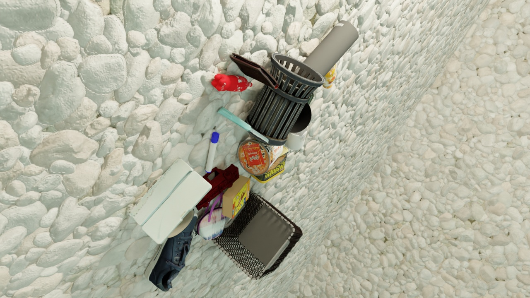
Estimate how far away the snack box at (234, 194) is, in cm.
131.3
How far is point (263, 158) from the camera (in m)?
1.192
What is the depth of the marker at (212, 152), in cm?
111.1
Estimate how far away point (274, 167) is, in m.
1.345
